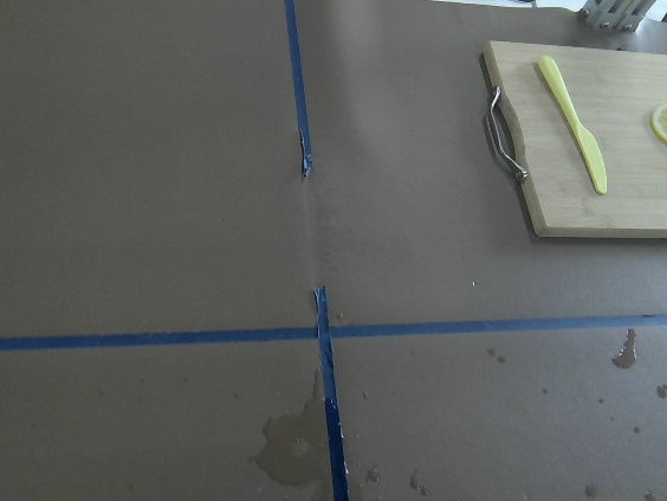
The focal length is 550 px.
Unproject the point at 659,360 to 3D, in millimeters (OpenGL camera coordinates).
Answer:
(286, -97, -484)

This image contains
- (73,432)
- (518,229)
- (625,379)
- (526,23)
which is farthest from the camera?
(526,23)

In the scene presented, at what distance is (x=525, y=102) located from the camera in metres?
0.576

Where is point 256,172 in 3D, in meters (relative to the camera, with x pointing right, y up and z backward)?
(-0.070, 0.070, -0.494)

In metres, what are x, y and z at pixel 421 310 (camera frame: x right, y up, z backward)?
(0.074, -0.051, -0.462)

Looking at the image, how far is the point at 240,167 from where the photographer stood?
1.616ft

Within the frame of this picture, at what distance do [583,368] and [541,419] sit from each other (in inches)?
2.52

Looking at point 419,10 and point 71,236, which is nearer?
point 71,236

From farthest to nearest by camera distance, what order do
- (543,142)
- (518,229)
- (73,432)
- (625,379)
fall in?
1. (543,142)
2. (518,229)
3. (625,379)
4. (73,432)

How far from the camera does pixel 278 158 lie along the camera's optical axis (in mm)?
505

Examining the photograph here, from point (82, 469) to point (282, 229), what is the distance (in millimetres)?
234

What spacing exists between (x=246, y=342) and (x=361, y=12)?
0.398 m

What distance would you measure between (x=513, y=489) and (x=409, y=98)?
375 mm

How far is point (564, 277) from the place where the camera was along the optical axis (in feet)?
1.658

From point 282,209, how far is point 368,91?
17.0cm

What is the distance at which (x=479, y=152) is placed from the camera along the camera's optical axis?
0.555 metres

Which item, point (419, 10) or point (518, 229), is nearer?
point (518, 229)

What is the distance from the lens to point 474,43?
0.628 m

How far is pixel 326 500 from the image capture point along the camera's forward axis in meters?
0.380

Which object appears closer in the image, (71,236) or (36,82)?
(71,236)

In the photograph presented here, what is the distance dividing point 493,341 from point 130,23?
1.503 ft

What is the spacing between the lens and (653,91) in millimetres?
625

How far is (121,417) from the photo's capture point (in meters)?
0.379
